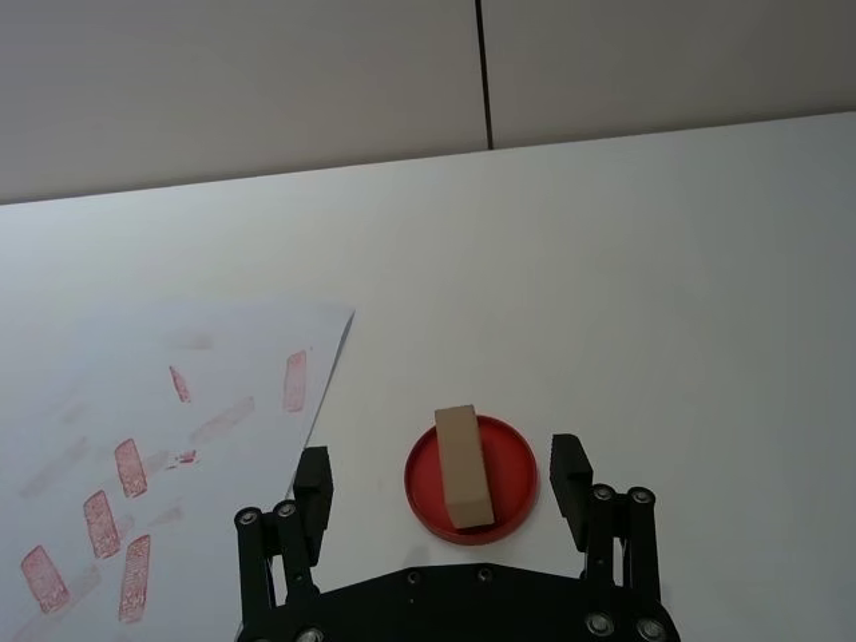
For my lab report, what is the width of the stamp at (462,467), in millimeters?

18

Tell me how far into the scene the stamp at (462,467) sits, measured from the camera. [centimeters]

22.5

